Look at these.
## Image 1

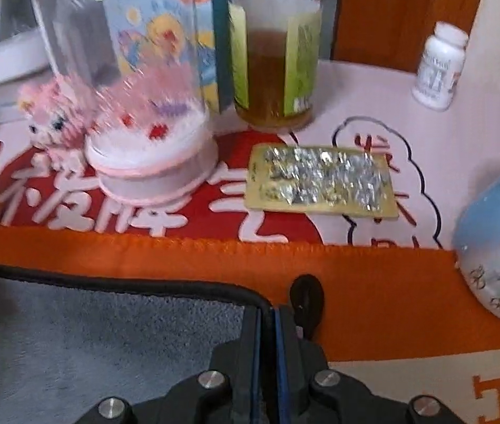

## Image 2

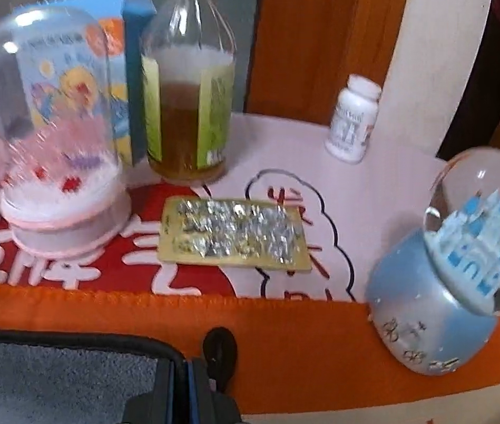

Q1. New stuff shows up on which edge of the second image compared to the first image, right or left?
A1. right

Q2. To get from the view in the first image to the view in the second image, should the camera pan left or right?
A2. right

